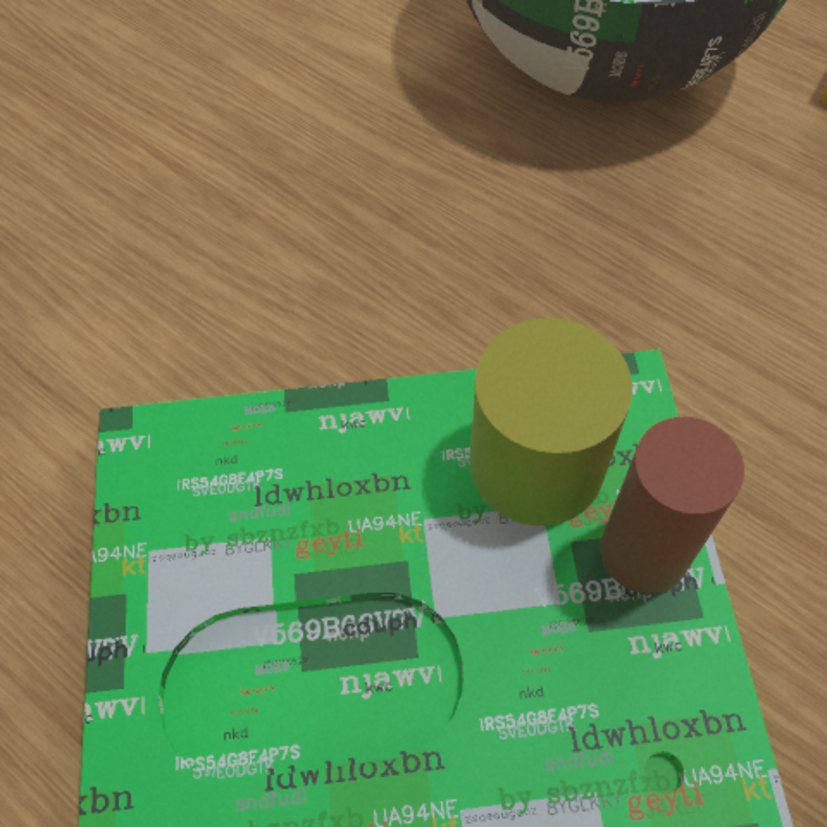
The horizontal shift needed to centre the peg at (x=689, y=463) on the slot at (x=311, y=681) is 11.8 centimetres.
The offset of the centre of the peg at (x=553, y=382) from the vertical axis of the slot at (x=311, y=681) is 10.7 centimetres.
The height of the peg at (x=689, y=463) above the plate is 6.7 centimetres.
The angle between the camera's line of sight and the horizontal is 61°.
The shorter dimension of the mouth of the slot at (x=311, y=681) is 5.3 centimetres.
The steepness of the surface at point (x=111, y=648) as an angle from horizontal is 0°.
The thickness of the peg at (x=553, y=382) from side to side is 4.8 centimetres.
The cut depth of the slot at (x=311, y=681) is 0.6 centimetres.
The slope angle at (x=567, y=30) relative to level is 86°.
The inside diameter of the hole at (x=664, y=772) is 1.2 centimetres.
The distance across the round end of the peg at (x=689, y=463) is 3.0 centimetres.
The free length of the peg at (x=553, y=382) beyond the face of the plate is 5.6 centimetres.
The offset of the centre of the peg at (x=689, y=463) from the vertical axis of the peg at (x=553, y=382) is 4.8 centimetres.
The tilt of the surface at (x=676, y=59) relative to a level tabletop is 79°.
